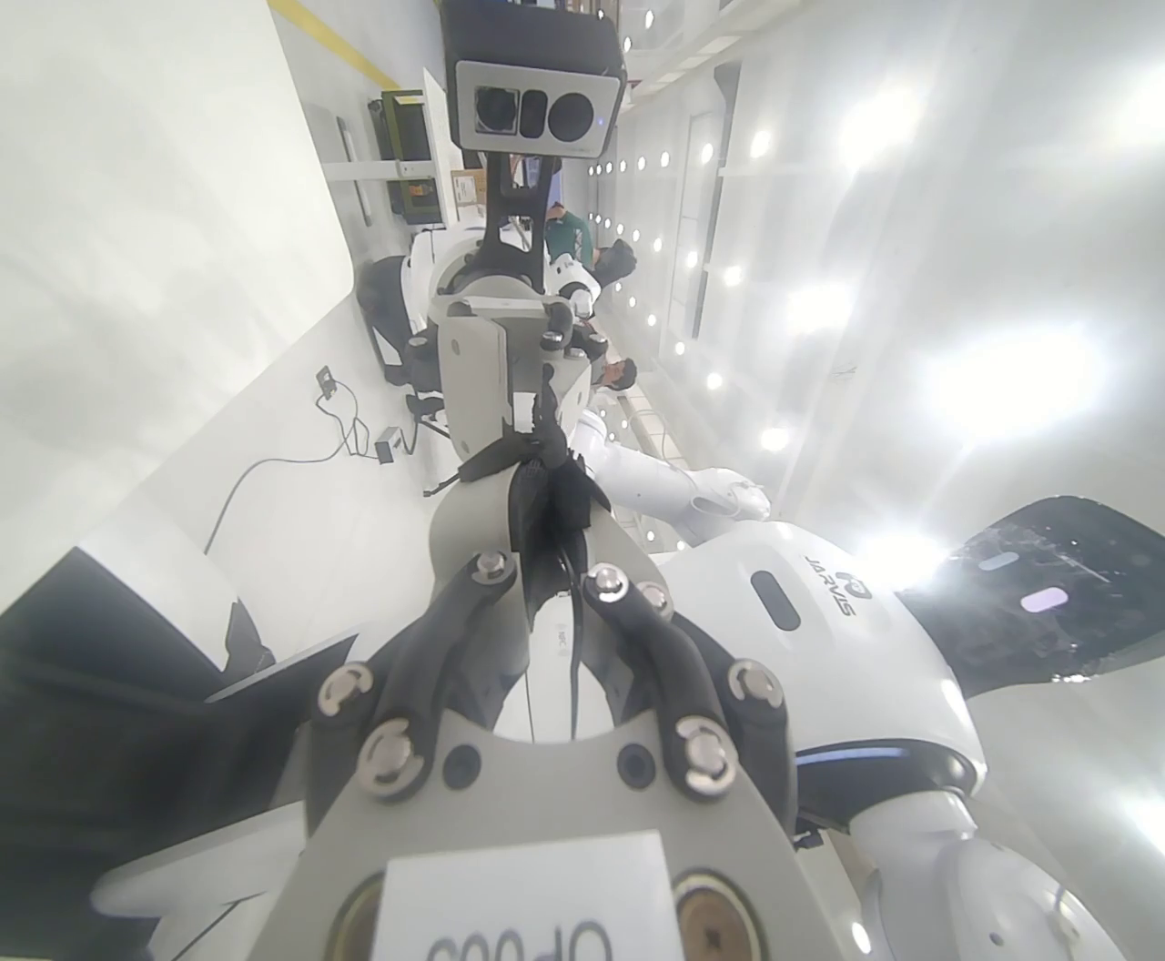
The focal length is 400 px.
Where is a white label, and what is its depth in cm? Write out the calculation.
Location: (533, 895)
Endpoints: (380, 895), (672, 895)
Size in the image = 672 − 380 = 292 px
Real size ≈ 3.3 cm
Depth = focal length × real size / size in the image = 400 × 3.3 / 292 = 4.5 cm
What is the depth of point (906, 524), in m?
3.856
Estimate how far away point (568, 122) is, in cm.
16.1
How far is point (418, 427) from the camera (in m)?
2.970
